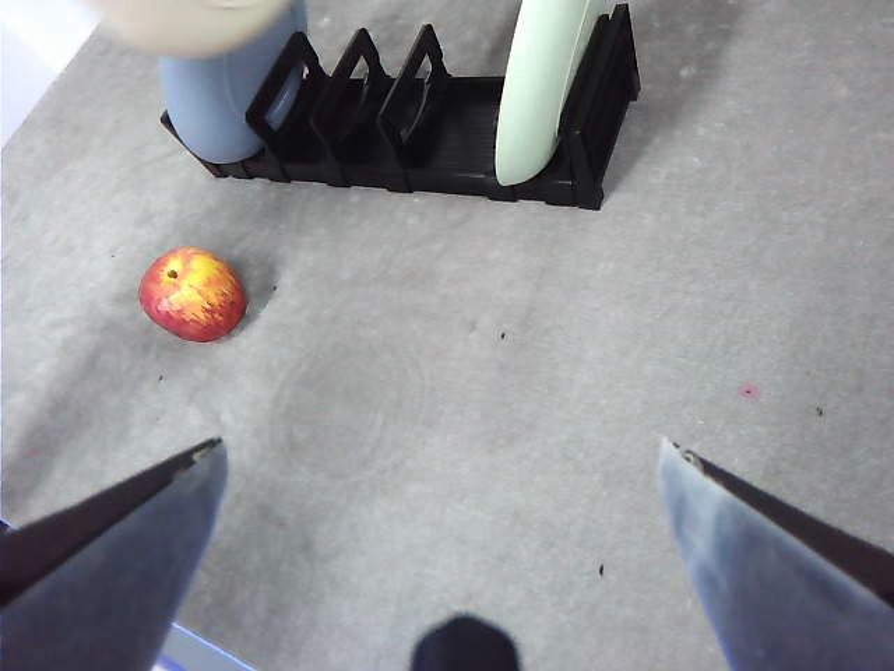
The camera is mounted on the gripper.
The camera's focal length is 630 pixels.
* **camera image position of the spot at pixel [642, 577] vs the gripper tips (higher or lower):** lower
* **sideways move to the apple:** left by 8 inches
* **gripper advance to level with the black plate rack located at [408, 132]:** 17 inches
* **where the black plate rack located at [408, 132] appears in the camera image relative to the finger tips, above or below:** above
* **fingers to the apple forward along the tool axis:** 14 inches
